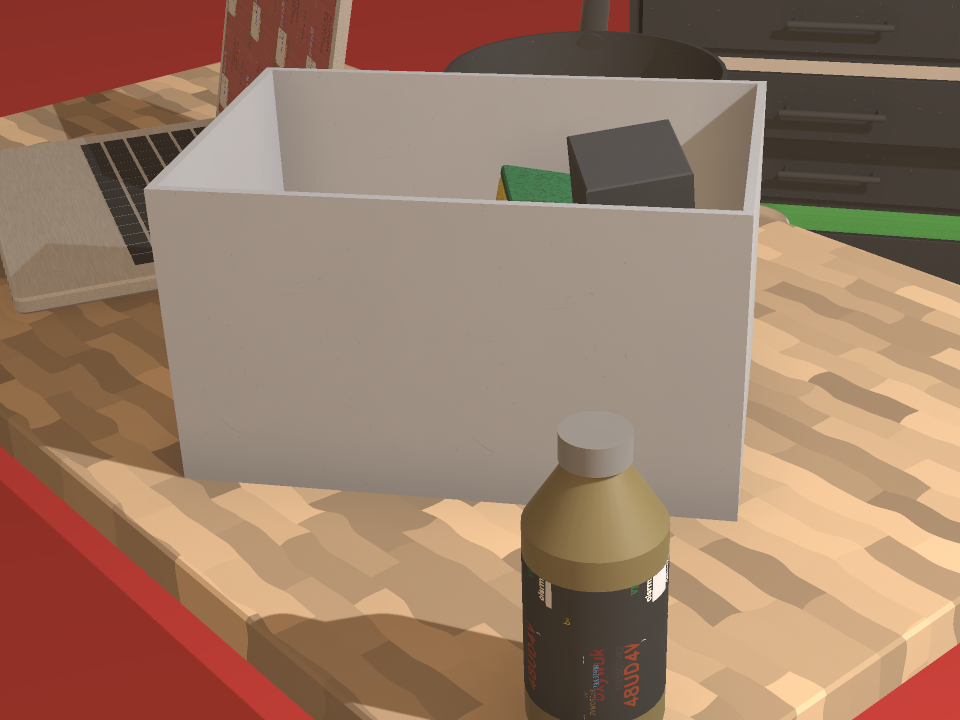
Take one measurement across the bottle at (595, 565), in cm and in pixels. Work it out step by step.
Physical span ≈ 5.9 cm
Edges: (521, 565), (668, 565)
Span in pixels = 668 - 521 = 147 px
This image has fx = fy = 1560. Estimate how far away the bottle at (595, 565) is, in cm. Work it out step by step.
Depth = focal length · physical span / span in pixels = 1560 · 5.9 / 147 = 62.6 cm
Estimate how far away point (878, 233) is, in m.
2.67
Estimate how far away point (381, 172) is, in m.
0.96
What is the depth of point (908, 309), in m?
1.01
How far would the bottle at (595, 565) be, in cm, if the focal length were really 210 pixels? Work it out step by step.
Depth = focal length · physical span / span in pixels = 210 · 5.9 / 147 = 8.4 cm
